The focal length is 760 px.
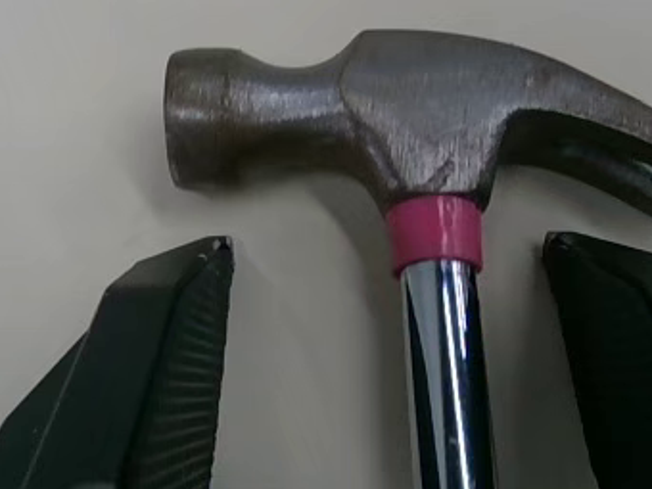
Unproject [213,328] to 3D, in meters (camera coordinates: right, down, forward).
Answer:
(-0.013, 0.010, 0.091)

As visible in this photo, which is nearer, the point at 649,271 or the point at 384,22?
the point at 649,271

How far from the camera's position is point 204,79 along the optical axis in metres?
0.100

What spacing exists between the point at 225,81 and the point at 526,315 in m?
0.052

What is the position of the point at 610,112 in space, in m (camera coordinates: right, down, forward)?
(0.037, -0.017, 0.096)

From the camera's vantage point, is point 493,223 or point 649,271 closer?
point 649,271

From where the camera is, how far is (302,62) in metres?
0.116

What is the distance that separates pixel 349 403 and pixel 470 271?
2.4cm

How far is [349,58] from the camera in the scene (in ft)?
0.328

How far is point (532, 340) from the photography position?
0.342ft

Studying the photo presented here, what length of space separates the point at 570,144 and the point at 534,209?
0.012 m

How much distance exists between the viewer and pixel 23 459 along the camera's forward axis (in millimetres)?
64

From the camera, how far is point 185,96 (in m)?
0.099

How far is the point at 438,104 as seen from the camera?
97 mm

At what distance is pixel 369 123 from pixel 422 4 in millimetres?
34

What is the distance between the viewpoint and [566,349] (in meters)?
0.103

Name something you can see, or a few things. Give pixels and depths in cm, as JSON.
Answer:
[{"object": "hammer", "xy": [442, 119], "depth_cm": 9.7}]
